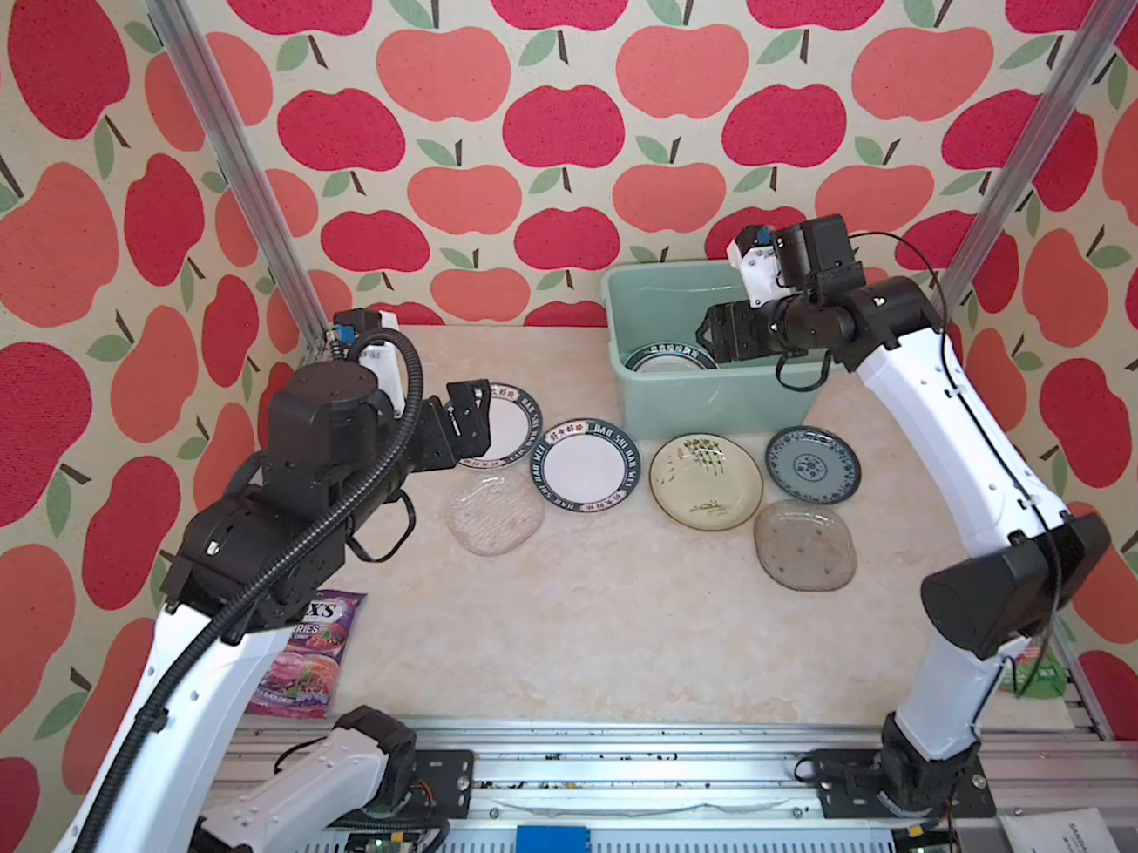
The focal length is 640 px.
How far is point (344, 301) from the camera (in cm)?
124.0
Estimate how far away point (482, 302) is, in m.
1.228
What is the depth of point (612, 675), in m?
0.843
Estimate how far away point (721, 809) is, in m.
0.739
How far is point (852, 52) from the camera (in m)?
0.899
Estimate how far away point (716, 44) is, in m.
0.889
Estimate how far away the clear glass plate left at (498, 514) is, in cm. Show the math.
Real size ~ 15.3 cm
Edges: (463, 549), (534, 478)
Size in the image = sqrt((534 - 463)**2 + (549 - 478)**2) = 100 px
Distance from the camera = focal length * real size / size in the image = 640 * 15.3 / 100 = 97.9 cm
